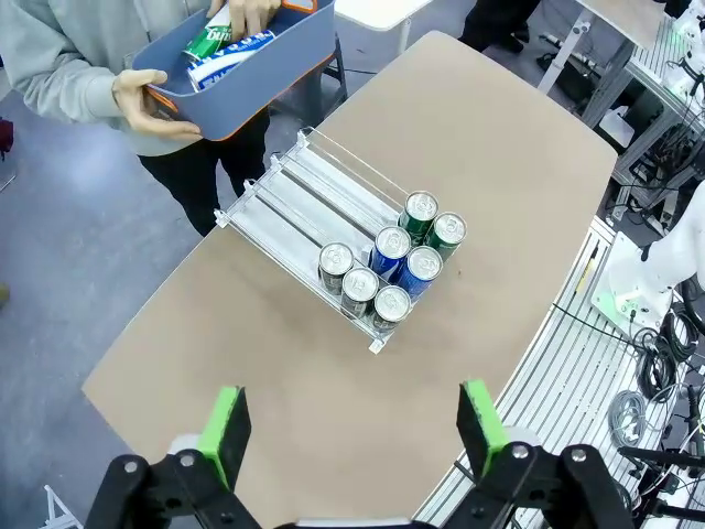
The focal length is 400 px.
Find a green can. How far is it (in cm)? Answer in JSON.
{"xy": [448, 230], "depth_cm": 57.7}
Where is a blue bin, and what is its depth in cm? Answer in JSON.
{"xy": [304, 43], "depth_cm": 50.1}
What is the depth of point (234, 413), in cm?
12.7
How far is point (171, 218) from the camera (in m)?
1.652
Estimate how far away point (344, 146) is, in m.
0.779
